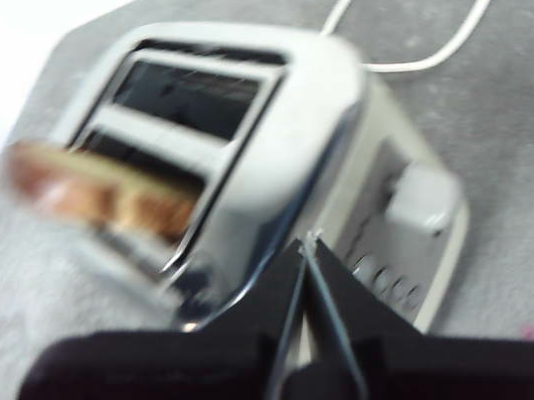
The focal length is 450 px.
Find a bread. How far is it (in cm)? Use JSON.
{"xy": [81, 186], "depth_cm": 19.4}
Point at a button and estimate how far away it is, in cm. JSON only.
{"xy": [365, 270], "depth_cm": 21.4}
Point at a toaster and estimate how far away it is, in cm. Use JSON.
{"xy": [294, 146], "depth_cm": 19.4}
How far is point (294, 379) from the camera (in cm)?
7.6
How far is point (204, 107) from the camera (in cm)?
26.7
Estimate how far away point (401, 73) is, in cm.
41.9
